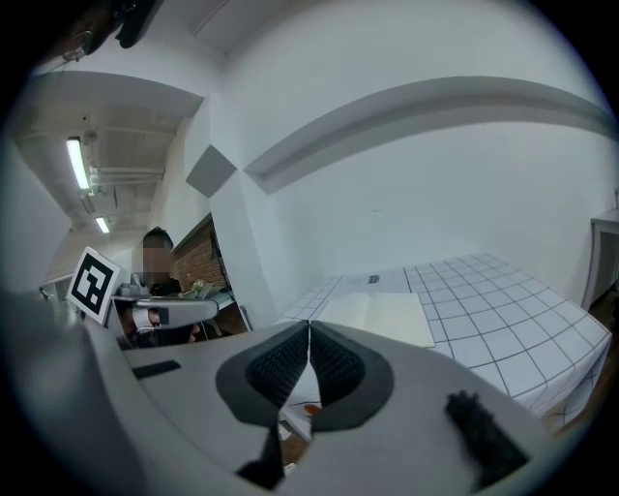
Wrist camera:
Operator: Work out how far the notebook located at (382, 315) is from the camera's viewpoint.
Robot: 13.1 inches.
Operator: Along the viewing direction, how far away is point (431, 342)?
Robot: 7.8 inches.
Operator: Along the viewing direction, how far away is point (313, 294)?
Robot: 23.6 inches.
Operator: Which is the more faraway one, point (198, 190) or point (374, 257)?
Robot: Point (198, 190).
Operator: Estimate the distance that separates the notebook located at (382, 315) and point (310, 170).
Robot: 28.3 inches.
Operator: Am I right that point (310, 170) is closer to the camera than point (353, 354), or not?
Robot: Nope.
Operator: What's the range from the camera to point (221, 260)?
Robot: 44.2 inches.
